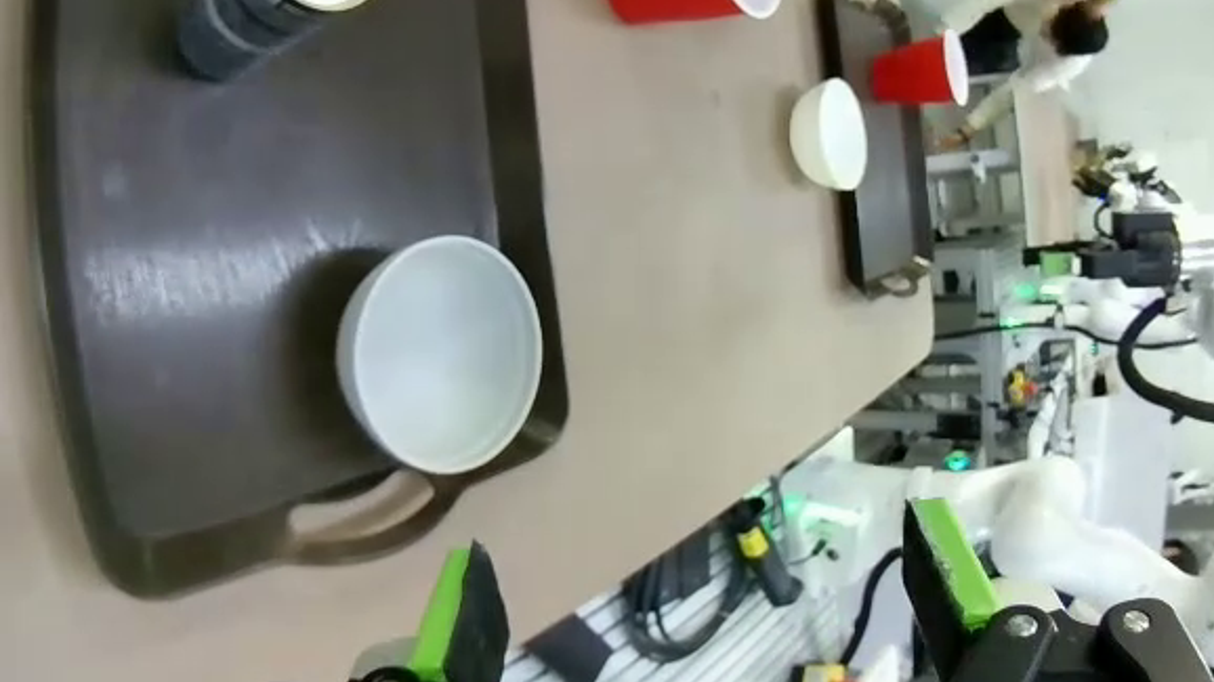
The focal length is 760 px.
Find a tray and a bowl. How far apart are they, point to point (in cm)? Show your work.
Tray: at (217, 215), depth ≈ 31.3 cm
Bowl: at (442, 326), depth ≈ 39.3 cm
Gap in the image plane ≈ 10.6 cm
Depth gap = 39.3 − 31.3 = 8.0 cm
Straight-line distance = √(gap in the image plane² + depth gap²) = √(10.6² + 8.0²) = 13.3 cm
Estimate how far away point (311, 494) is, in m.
0.349
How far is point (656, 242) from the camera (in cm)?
59.7
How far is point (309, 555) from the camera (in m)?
0.338
